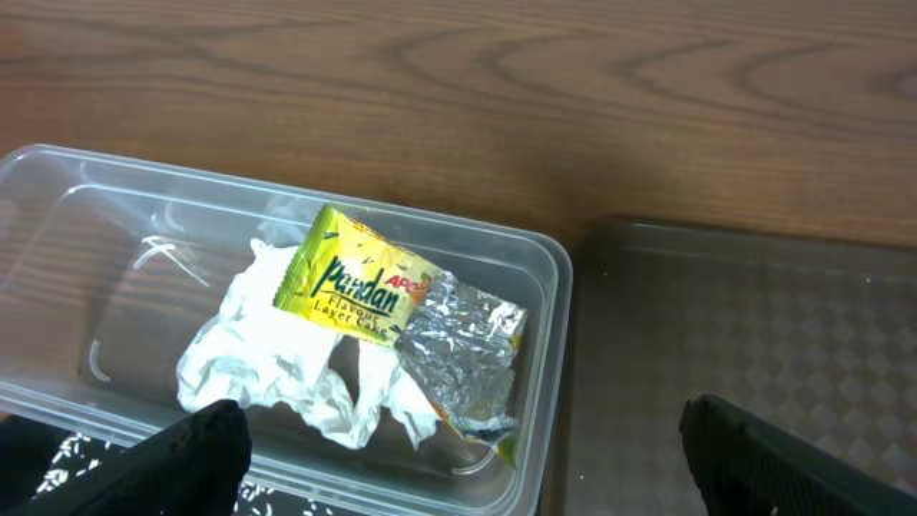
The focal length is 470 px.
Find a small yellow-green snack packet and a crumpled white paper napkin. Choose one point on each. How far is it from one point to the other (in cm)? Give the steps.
Small yellow-green snack packet: at (358, 284), depth ≈ 24.2 cm
Crumpled white paper napkin: at (287, 376), depth ≈ 25.2 cm
Offset in the image plane ≈ 6.5 cm
Depth offset = 25.2 − 24.2 = 1.0 cm
Total distance = √(offset in the image plane² + depth offset²) = √(6.5² + 1.0²) = 6.6 cm
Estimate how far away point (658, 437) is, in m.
0.271
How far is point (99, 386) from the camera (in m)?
0.308
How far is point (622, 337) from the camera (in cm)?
29.5
